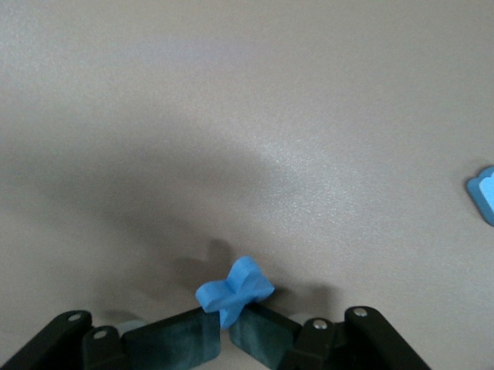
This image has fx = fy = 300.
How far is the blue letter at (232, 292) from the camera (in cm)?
11.9
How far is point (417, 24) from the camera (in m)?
0.137
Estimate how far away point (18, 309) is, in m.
0.126
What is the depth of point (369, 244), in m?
0.139
